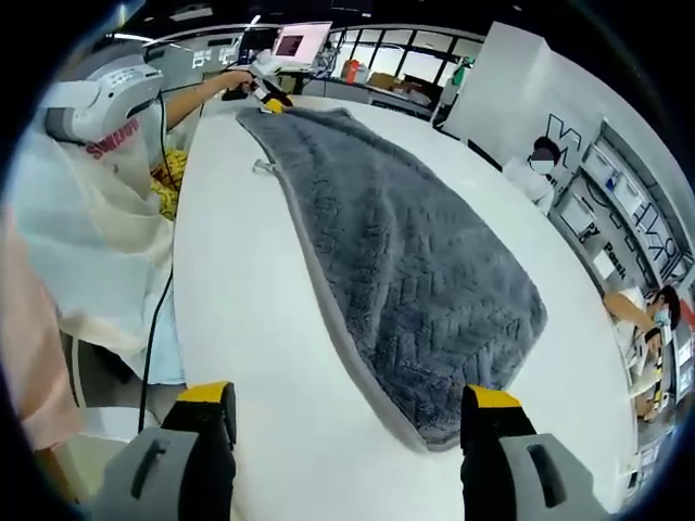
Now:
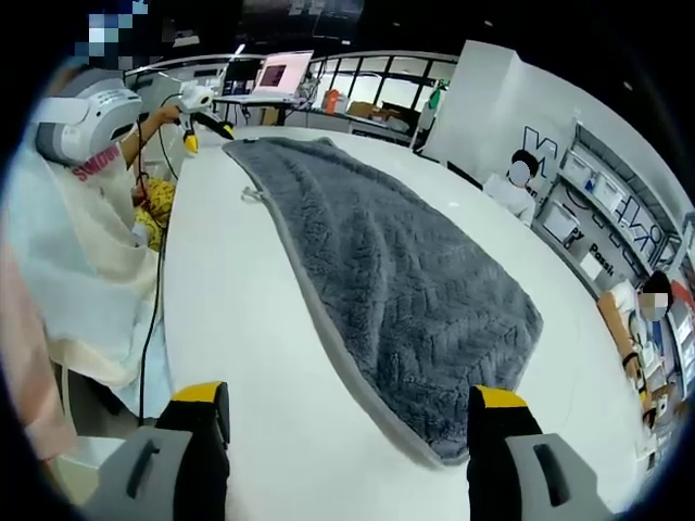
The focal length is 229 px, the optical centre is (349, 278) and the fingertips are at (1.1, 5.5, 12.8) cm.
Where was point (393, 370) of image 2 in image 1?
[390, 353]
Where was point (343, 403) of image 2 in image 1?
[340, 382]
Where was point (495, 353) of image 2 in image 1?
[494, 344]
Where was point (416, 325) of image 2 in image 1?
[419, 308]
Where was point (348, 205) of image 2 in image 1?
[361, 180]
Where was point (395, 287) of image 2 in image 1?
[402, 268]
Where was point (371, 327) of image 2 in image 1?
[374, 308]
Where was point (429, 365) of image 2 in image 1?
[427, 350]
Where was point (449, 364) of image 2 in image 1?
[446, 351]
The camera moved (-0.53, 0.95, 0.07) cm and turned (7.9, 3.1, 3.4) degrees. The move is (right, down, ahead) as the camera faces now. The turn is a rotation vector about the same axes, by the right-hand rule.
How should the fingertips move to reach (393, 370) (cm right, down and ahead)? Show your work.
Same point in image 1: (390, 353)
Lens distortion: too large to triangulate
Depth by eye ≈ 15.4 cm
Right of the camera ≈ 3.2 cm
Down from the camera ≈ 6.7 cm
From the fingertips = (right, down, depth) − fingertips = (3.2, 6.7, 15.4) − (1.1, 5.5, 12.8) = (2.1, 1.2, 2.6) cm
Would closing now pinch that exact spot? no
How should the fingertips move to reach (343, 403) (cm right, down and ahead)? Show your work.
Same point in image 1: (340, 382)
Lens distortion: too large to triangulate
Depth by eye ≈ 13.5 cm
Right of the camera ≈ -0.4 cm
Down from the camera ≈ 8.2 cm
From the fingertips = (right, down, depth) − fingertips = (-0.4, 8.2, 13.5) − (1.1, 5.5, 12.8) = (-1.5, 2.7, 0.7) cm
Would closing now pinch that exact spot? no
